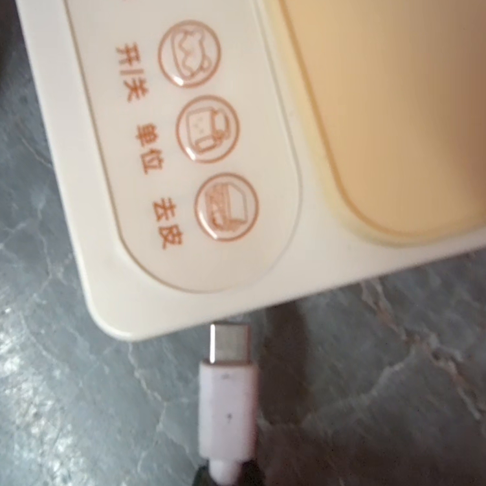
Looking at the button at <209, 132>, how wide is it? 1.2 cm
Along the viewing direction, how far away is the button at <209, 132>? 8.6 cm
